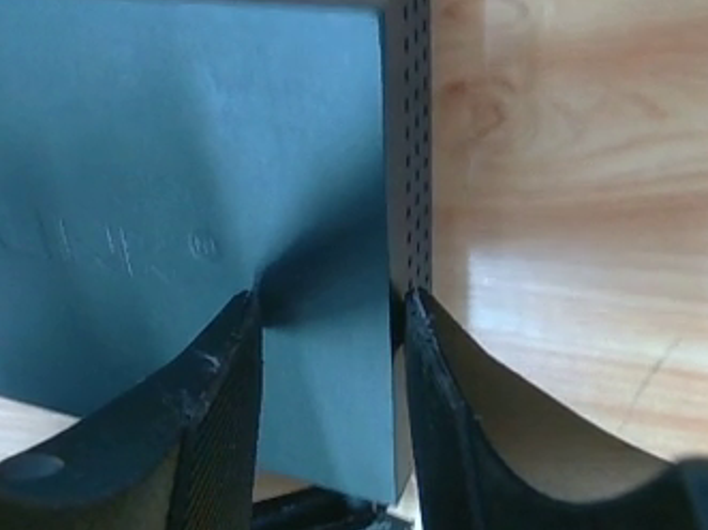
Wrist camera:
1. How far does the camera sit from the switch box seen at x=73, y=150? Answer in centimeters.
About 14.7 centimeters.
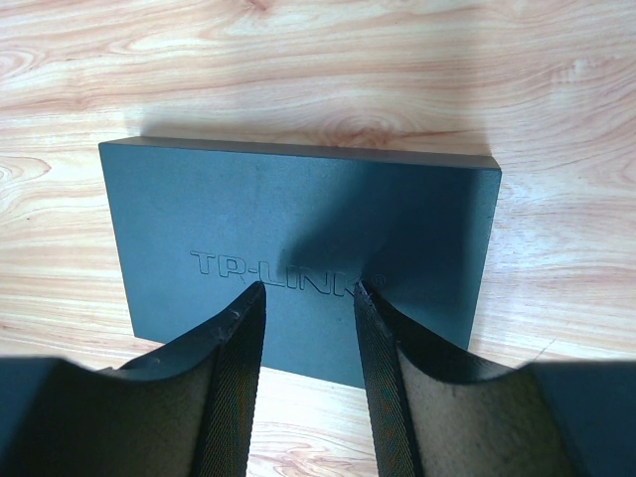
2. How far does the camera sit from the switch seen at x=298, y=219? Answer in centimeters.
About 14.6 centimeters.
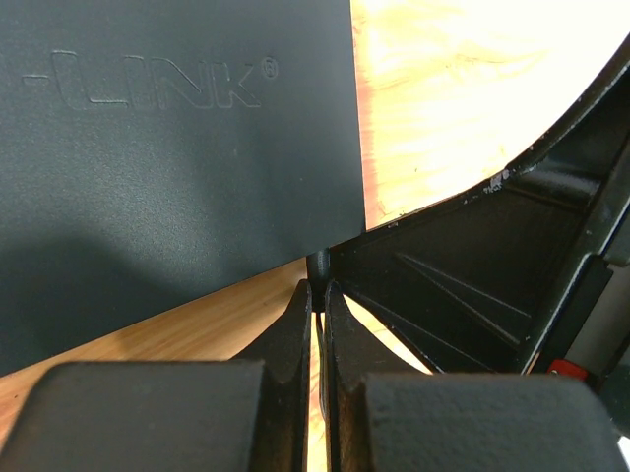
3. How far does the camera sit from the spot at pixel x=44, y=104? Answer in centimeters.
About 6.6 centimeters.
